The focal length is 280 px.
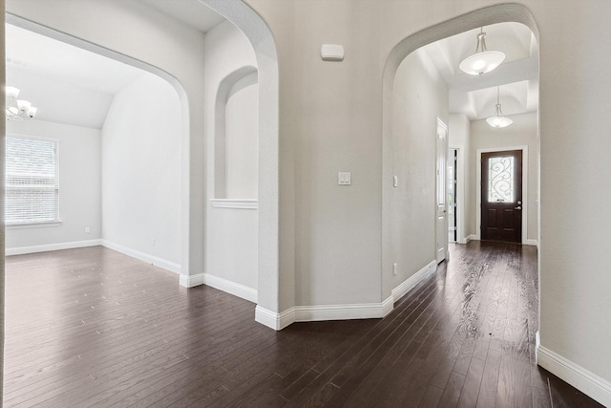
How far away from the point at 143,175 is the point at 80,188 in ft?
8.78

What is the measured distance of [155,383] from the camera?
1727 millimetres

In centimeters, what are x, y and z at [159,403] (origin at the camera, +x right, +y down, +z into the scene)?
(-82, 113, 155)

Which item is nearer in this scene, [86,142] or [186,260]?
[186,260]

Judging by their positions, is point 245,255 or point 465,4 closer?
point 465,4

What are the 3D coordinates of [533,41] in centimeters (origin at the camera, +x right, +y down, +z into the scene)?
(288, -205, 348)

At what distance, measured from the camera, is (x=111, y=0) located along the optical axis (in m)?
2.71

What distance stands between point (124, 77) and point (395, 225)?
5.49 meters

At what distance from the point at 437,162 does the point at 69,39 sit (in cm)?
494

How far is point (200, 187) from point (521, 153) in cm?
746

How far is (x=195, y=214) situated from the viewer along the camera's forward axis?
3.57 meters

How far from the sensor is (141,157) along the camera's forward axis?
4961 mm

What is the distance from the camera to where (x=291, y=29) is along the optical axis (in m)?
2.50

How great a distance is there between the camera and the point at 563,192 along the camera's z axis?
1.76 m

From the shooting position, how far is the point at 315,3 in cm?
251

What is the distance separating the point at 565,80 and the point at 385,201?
147cm

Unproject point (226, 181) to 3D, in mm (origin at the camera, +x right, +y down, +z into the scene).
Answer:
(-1035, -301, 3615)

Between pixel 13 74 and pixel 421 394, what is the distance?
24.4ft

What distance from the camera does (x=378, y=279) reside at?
2.64 metres

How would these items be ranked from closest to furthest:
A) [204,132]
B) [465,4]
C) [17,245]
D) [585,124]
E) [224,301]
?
[585,124] → [465,4] → [224,301] → [204,132] → [17,245]

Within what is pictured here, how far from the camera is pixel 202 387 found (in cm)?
169

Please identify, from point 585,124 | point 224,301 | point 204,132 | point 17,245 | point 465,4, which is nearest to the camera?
point 585,124

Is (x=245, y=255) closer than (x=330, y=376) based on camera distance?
No
